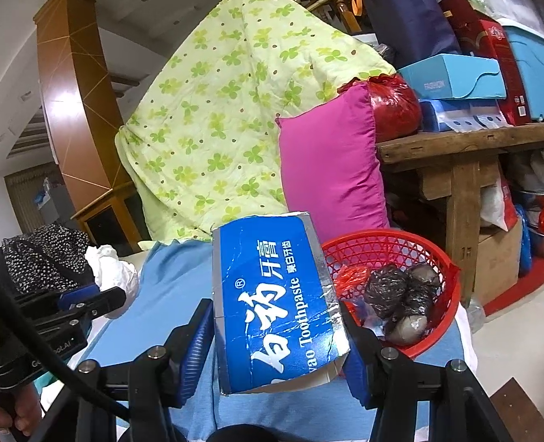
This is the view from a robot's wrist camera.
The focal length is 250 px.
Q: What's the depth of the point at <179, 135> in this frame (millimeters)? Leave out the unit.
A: 1240
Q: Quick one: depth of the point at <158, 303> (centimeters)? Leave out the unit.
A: 71.5
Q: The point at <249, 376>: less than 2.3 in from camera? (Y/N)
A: N
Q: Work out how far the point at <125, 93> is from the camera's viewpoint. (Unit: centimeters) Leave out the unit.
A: 358.9
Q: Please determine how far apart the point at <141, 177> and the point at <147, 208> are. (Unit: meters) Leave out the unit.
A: 0.203
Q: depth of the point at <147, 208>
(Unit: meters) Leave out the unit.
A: 1.346
